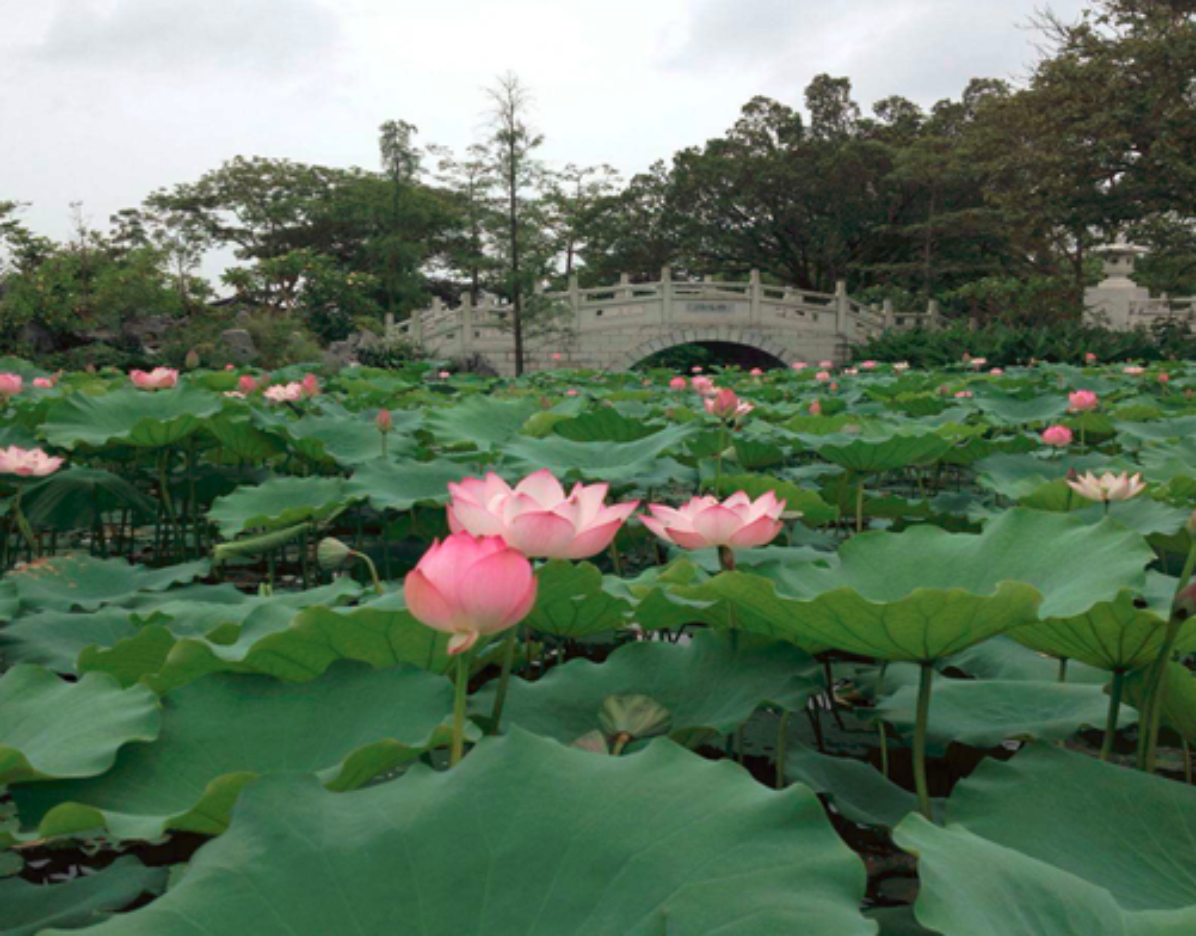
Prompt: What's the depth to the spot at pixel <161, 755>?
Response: Its depth is about 1.41m.

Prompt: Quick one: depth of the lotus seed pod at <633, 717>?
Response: Roughly 1.45m.

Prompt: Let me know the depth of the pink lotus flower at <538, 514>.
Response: Roughly 1.43m.

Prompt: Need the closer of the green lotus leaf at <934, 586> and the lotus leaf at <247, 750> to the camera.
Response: the lotus leaf

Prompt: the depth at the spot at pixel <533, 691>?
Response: Roughly 1.65m from the viewpoint.

